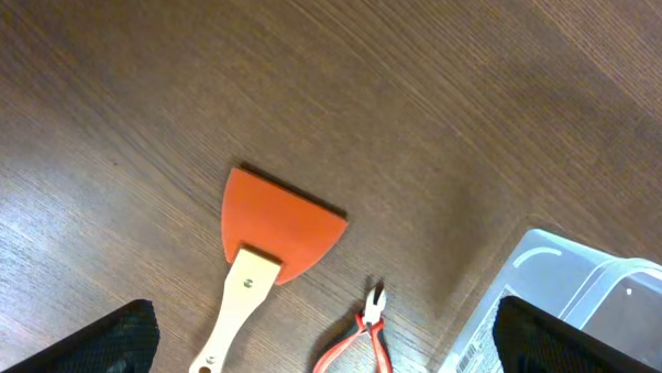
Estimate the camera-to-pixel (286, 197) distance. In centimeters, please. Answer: 27.3
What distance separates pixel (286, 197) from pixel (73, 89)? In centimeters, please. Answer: 17.8
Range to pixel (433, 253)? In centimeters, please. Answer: 28.8
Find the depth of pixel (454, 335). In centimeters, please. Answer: 30.2
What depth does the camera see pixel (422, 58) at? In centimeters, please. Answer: 26.2
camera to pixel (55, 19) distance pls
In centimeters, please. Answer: 25.6
